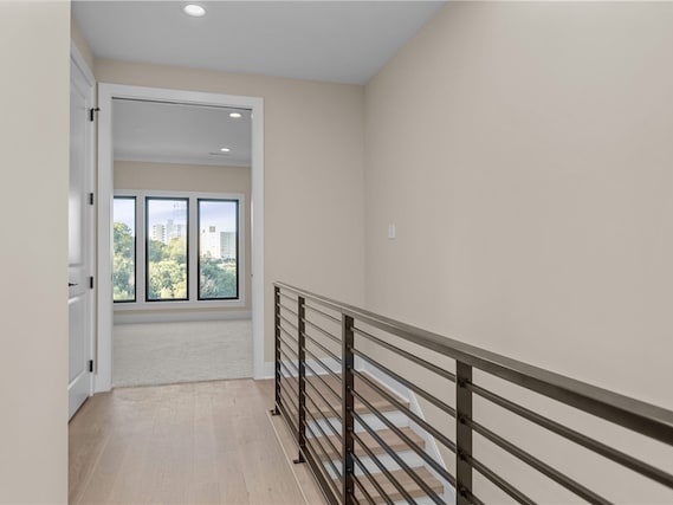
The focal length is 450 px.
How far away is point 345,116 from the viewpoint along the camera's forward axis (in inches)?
159

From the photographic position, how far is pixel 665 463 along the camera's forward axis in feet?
4.84

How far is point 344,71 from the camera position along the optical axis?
3.74 meters

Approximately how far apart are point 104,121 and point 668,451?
382 cm

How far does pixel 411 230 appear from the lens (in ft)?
10.6

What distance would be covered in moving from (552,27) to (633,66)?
1.56 ft

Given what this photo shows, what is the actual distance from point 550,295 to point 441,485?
4.57ft

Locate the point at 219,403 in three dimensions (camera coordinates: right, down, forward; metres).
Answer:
(-0.84, 1.09, 3.22)

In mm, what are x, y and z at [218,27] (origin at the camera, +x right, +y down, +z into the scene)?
(-787, -1492, 2969)

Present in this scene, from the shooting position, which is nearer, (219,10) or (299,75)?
(219,10)

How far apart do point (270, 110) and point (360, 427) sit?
2.62 metres

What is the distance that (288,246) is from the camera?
3.88m

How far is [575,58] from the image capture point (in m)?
1.81

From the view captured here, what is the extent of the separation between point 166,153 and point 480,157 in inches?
215

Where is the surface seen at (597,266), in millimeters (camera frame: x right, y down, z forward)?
(973, 53, 1715)

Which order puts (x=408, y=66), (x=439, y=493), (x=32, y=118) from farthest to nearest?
(x=408, y=66), (x=439, y=493), (x=32, y=118)

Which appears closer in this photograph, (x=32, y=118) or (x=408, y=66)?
(x=32, y=118)

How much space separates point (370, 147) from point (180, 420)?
261 cm

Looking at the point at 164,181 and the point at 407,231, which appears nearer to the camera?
the point at 407,231

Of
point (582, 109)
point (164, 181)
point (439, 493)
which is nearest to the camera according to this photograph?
point (582, 109)

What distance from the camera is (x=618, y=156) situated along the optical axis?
5.37ft

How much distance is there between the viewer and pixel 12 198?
3.70 ft

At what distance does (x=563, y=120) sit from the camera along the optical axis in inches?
73.8
